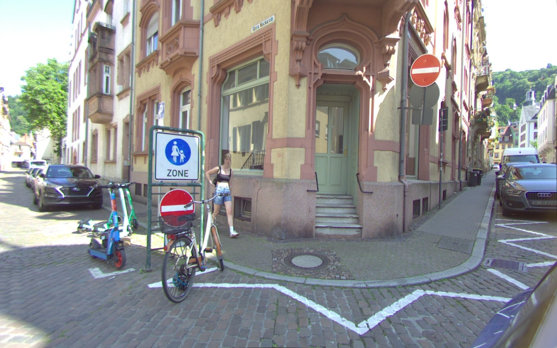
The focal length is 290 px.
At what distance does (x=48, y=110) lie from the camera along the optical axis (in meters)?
42.5

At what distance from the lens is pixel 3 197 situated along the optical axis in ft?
47.3

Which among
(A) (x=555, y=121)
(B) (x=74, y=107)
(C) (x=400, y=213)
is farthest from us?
(A) (x=555, y=121)

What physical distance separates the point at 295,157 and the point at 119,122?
40.6 feet

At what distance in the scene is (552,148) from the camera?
171 ft

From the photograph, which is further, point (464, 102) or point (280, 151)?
point (464, 102)

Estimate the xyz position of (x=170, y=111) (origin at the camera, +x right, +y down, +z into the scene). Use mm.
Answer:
(-3678, -2018, 10167)

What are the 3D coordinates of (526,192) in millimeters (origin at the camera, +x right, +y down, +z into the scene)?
(7100, 601, 8107)

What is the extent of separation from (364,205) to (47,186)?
10.5m

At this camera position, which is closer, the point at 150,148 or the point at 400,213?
the point at 150,148

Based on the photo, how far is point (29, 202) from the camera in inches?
496

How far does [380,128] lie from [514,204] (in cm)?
566

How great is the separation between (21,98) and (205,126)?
49.7 metres

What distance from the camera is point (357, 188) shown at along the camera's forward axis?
251 inches

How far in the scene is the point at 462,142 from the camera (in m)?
15.4

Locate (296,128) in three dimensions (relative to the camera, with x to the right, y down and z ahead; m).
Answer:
(0.44, -0.82, 5.92)

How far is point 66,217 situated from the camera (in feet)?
28.6

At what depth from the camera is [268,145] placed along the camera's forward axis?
6.29 meters

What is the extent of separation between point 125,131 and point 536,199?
16.1 m

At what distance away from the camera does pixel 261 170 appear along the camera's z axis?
6849mm

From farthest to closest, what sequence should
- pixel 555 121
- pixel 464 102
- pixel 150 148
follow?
pixel 555 121 → pixel 464 102 → pixel 150 148

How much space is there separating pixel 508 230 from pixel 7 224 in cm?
1254

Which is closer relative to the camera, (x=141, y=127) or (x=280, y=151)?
(x=280, y=151)
